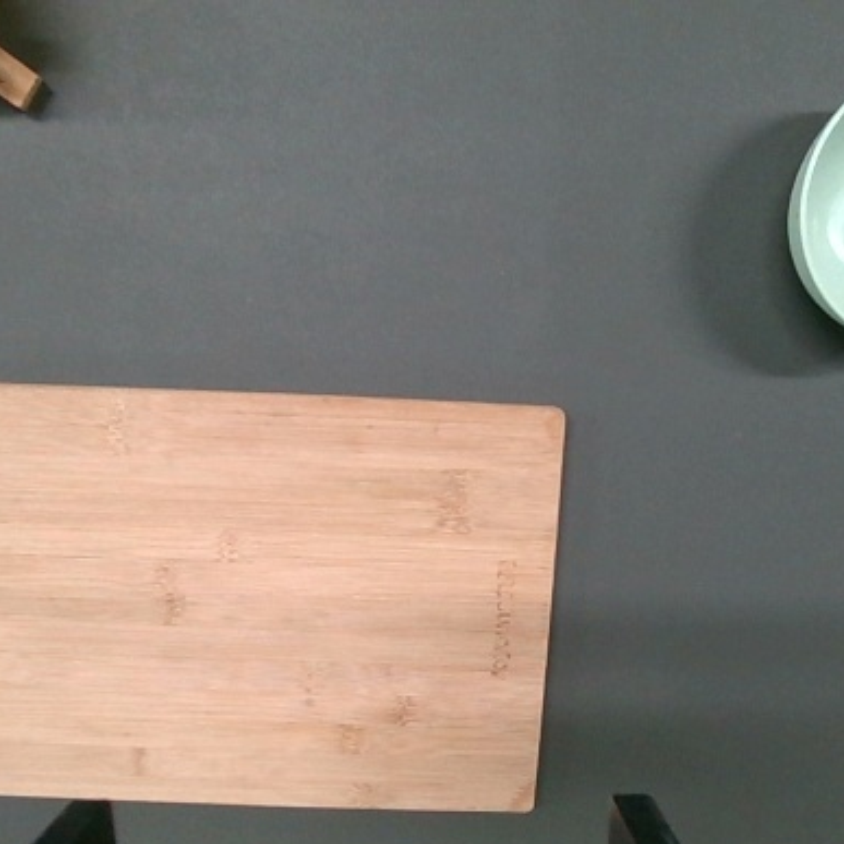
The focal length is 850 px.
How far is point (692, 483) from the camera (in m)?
0.48
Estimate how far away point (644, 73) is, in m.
0.43
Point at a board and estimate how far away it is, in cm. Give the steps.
Location: (251, 594)
Endpoints: (240, 803), (255, 393)
Size in the image = √((255 - 240)² + (803 - 393)²) = 410 px
Physical size ≈ 24.0 cm
Distance = focal length × physical size / size in the image = 850 × 24.0 / 410 = 49.8 cm
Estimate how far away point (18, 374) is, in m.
0.46
